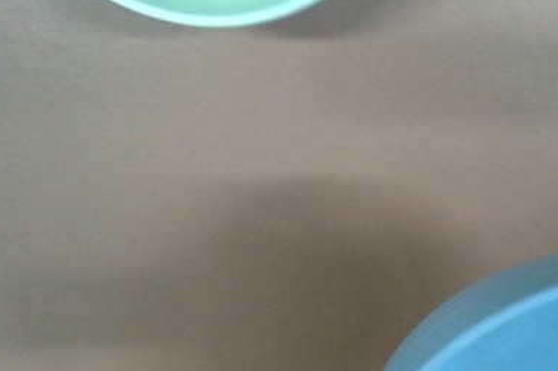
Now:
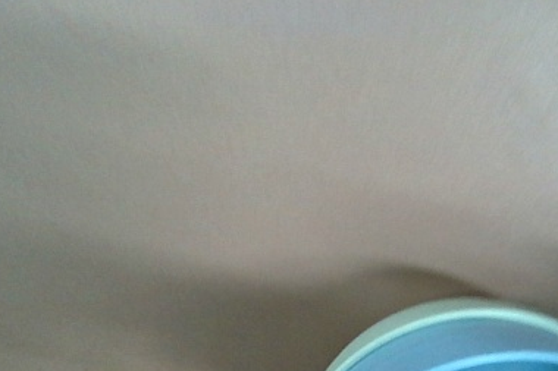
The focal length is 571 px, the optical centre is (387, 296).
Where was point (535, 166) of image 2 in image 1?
out of view
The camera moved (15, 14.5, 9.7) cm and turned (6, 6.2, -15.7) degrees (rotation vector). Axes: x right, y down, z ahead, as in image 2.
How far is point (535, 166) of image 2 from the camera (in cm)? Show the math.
Match in image 1: out of view, so can't triangulate
Estimated depth: about 22.6 cm
